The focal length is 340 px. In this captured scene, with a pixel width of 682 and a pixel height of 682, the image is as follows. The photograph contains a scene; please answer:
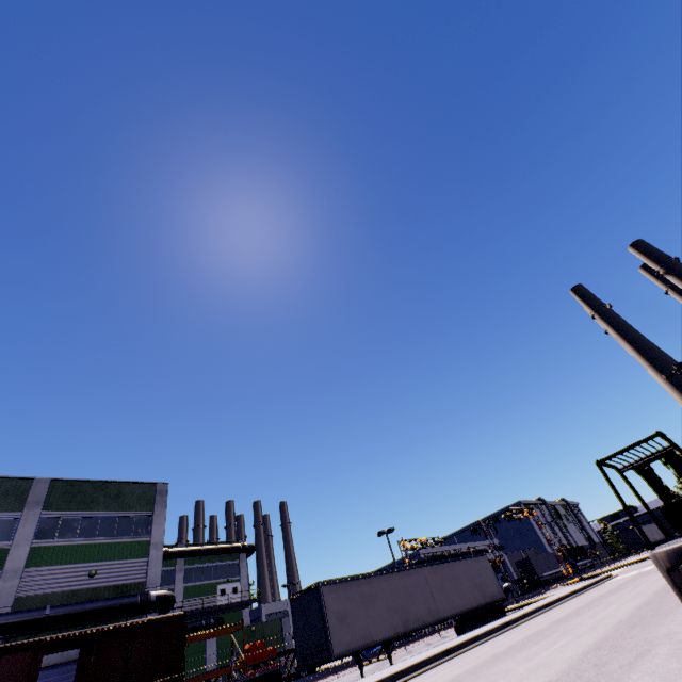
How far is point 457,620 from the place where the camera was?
22.0 meters

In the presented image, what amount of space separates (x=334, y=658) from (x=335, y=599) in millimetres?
2054

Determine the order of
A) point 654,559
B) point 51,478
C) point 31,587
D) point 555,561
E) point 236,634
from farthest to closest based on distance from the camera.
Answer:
1. point 555,561
2. point 236,634
3. point 51,478
4. point 31,587
5. point 654,559

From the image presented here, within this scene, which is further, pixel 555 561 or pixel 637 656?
pixel 555 561

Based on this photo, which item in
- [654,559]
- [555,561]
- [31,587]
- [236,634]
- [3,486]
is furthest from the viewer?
[555,561]

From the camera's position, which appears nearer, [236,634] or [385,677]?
[385,677]

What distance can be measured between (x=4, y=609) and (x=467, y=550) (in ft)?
240

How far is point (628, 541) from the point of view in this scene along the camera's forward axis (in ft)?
178

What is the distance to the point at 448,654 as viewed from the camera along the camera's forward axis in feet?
42.6

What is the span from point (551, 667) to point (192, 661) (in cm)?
3517

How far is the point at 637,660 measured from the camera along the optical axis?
521 cm

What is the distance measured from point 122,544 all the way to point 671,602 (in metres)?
30.2

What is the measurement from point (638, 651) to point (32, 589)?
29.6 meters

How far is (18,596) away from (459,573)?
1053 inches

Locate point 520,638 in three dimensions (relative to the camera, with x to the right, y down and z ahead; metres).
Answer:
(6.10, 10.13, 11.59)

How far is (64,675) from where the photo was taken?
1944 cm

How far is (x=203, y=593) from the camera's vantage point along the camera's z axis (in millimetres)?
39531

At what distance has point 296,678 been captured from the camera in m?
31.0

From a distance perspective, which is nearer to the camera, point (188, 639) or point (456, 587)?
point (456, 587)

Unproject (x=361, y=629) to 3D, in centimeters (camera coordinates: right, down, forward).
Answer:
(97, 1344, 1590)

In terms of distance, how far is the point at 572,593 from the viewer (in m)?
21.9

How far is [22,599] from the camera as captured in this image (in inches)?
790

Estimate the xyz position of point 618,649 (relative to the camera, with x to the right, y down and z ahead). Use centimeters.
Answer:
(501, 557, 616)
